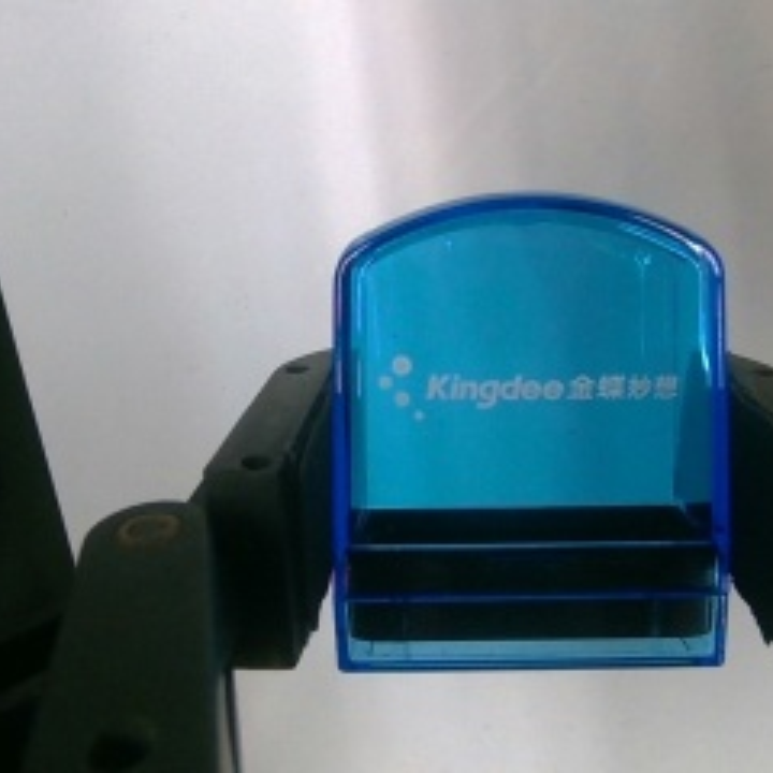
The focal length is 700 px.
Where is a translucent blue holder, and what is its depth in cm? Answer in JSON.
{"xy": [529, 394], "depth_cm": 8.5}
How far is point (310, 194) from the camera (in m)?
0.242
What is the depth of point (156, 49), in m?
0.232
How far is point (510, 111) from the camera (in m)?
0.240
